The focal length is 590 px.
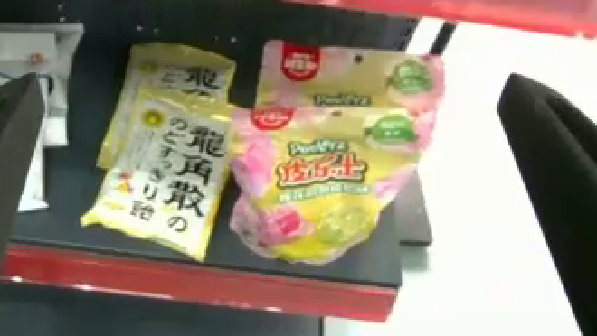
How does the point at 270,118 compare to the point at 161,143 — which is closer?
the point at 270,118

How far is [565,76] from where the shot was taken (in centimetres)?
158.9

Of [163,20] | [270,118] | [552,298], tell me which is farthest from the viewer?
[552,298]

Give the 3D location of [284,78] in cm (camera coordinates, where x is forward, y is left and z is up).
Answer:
(53.9, 1.3, 8.1)

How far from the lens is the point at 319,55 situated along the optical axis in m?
0.55

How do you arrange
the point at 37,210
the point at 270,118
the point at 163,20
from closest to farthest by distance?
the point at 270,118 → the point at 37,210 → the point at 163,20

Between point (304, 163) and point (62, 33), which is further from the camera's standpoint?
point (62, 33)

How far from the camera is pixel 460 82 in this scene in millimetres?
1513

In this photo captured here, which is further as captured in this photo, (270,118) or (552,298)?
(552,298)

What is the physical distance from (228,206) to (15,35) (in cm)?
31.7

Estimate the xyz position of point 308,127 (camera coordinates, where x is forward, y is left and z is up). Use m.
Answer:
(0.512, -0.008, 0.035)

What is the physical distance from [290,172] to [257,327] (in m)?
0.55

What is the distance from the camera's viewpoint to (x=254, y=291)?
0.64 meters

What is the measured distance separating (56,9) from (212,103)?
0.784ft

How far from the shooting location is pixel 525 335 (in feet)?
4.00

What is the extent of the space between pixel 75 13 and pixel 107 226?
29.4 centimetres

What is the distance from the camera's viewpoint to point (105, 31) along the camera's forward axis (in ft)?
2.44

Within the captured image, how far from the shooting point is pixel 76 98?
0.70 m

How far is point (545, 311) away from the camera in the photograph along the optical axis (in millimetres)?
1251

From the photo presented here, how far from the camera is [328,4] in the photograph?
11.55 inches

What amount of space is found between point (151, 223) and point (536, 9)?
430 millimetres

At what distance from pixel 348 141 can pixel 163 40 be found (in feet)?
1.16

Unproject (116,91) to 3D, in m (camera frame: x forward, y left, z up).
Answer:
(0.718, 0.227, 0.095)
